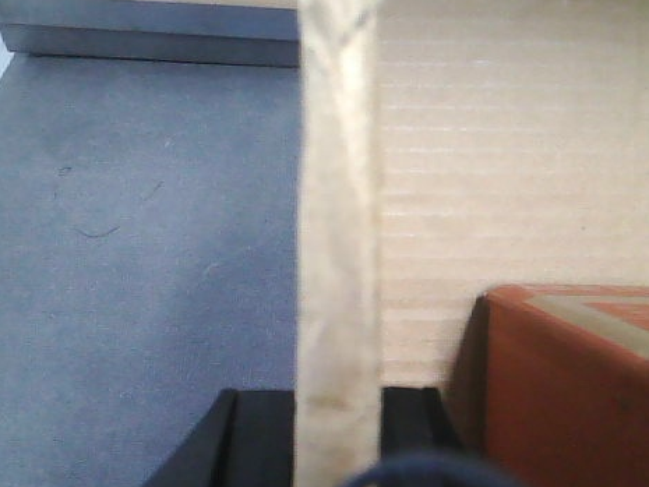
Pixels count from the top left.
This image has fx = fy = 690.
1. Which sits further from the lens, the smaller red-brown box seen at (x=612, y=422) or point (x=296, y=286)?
point (x=296, y=286)
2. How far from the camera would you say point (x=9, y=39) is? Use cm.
80.3
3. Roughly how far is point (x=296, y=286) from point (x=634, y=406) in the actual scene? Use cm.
48.3
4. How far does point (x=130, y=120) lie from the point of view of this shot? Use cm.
74.7
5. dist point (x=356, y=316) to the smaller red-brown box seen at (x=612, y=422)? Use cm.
10.6
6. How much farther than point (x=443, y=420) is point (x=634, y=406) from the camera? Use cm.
5.3
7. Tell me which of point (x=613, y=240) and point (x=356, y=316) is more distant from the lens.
point (x=613, y=240)
